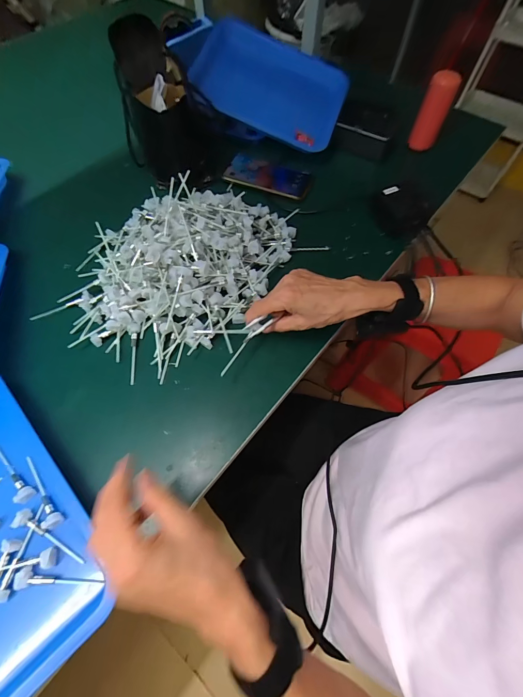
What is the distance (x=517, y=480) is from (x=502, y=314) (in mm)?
257

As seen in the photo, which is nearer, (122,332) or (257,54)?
(122,332)

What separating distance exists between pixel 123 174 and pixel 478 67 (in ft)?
6.185

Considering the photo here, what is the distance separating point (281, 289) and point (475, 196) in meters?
2.111

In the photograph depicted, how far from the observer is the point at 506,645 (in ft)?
0.529

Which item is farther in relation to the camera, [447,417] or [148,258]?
[148,258]

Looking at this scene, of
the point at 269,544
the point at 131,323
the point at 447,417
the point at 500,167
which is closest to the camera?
the point at 447,417

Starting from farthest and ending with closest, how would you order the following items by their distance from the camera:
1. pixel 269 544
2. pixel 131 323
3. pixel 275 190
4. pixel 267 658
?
pixel 275 190 → pixel 269 544 → pixel 131 323 → pixel 267 658

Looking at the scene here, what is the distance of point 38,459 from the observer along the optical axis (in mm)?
371

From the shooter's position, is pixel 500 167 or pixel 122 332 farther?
pixel 500 167

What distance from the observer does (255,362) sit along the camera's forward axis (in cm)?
44.6

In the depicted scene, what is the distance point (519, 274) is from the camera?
1.595 metres

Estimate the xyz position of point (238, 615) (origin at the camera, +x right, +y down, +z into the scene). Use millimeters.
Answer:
(-16, 189, 222)

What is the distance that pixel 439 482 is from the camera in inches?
9.58

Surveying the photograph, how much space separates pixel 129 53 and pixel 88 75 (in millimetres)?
854

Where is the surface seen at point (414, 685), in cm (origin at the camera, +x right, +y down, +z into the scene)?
(9.5, 21.0, 19.5)

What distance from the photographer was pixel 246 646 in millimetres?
219

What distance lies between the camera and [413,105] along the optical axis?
2.330 ft

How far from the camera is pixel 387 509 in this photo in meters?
0.265

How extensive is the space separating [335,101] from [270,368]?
0.613 m

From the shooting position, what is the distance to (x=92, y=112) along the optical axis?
49.16 inches

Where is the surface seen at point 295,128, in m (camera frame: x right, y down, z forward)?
(0.080, -0.514, 0.733)

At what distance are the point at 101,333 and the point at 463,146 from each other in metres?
0.822
